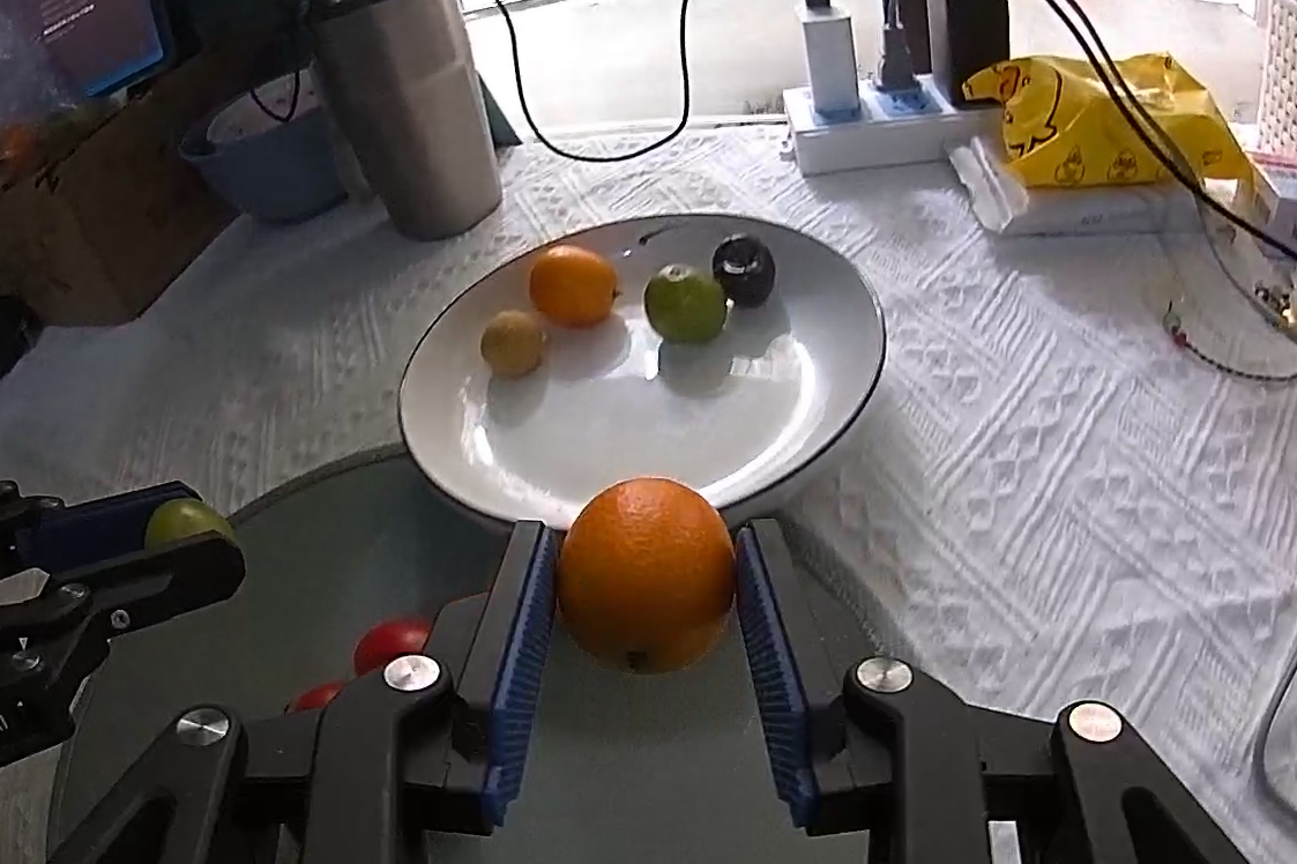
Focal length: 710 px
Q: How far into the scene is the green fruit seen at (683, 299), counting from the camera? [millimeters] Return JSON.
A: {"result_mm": 267}
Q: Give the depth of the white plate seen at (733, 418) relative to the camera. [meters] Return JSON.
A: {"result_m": 0.247}
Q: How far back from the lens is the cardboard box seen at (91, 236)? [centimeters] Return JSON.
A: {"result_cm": 37.2}
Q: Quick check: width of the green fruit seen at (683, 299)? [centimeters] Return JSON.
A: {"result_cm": 3.2}
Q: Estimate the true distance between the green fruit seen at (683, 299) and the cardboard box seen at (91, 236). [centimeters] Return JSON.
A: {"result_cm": 40.9}
